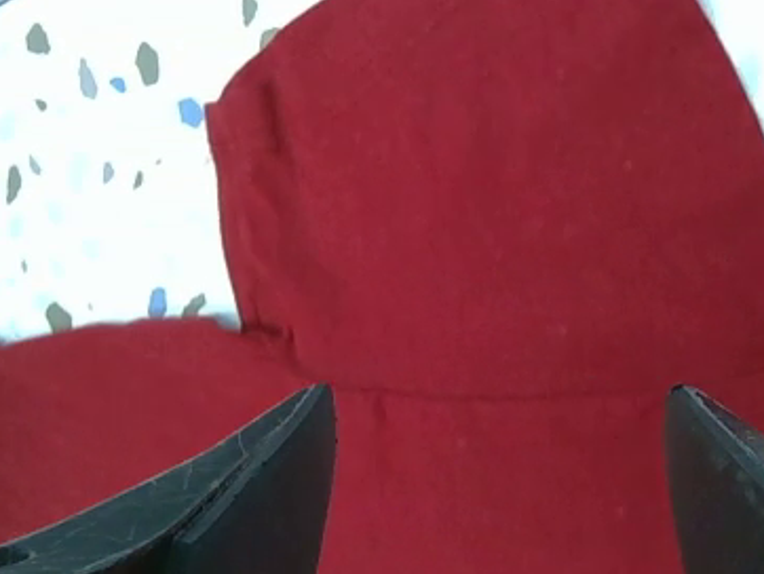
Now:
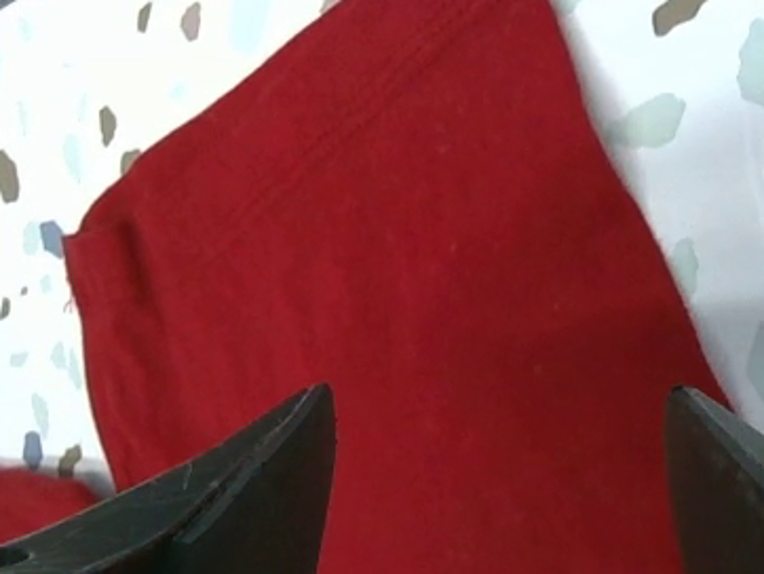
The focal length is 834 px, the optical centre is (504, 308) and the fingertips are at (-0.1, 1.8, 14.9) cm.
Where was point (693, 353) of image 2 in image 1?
[757, 138]
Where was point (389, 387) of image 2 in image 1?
[500, 195]
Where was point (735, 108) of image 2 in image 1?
out of view
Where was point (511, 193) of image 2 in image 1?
[610, 25]
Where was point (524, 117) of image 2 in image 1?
out of view
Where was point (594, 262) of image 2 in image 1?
[677, 74]
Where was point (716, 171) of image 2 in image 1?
out of view
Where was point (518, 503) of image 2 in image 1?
[610, 277]
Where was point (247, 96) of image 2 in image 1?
out of view
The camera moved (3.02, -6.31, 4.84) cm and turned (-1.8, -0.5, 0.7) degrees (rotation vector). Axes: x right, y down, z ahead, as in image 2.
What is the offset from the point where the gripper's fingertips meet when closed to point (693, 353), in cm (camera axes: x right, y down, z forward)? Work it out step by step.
Same point in image 1: (757, 138)
Lens distortion: small
With the camera's turn undone = (757, 138) rotated by (1.8, 0.5, -0.7) degrees = (764, 107)
Parallax in y = 107 - 353 = -246 px
Pixels from centre = 107 - 308 = -201 px
Depth = (focal length * move down - pixels from centre * move ahead) / parallax = (834 * (-6.31) - (-201) * 4.84) / (-246) = (-5262.54 - (-972.84)) / (-246) = -4289.7 / (-246) = 17.4 cm
Right of the camera = (x - centre x) * depth / focal length = (693 - 504) * 17.4 / 834 = 3.9 cm
Down from the camera = (y - centre y) * depth / focal length = (353 - 308) * 17.4 / 834 = 0.9 cm
Offset = (right, down, depth) - fingertips = (3.9, 0.9, 17.4) - (-0.1, 1.8, 14.9) = (4.0, -0.9, 2.5) cm
Between the fingers? no
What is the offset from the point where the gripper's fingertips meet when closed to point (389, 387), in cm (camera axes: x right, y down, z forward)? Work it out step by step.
Same point in image 1: (500, 195)
Lens distortion: small
With the camera's turn undone = (500, 195) rotated by (1.8, 0.5, -0.7) degrees = (506, 168)
Parallax in y = 168 - 387 = -219 px
Pixels from centre = 168 - 308 = -140 px
Depth = (focal length * move down - pixels from centre * move ahead) / parallax = (834 * (-6.31) - (-140) * 4.84) / (-219) = (-5262.54 - (-677.6)) / (-219) = -4584.94 / (-219) = 20.9 cm
Right of the camera = (x - centre x) * depth / focal length = (389 - 504) * 20.9 / 834 = -2.9 cm
Down from the camera = (y - centre y) * depth / focal length = (387 - 308) * 20.9 / 834 = 2.0 cm
Offset = (right, down, depth) - fingertips = (-2.9, 2.0, 20.9) - (-0.1, 1.8, 14.9) = (-2.8, 0.2, 6.0) cm
Between the fingers? no
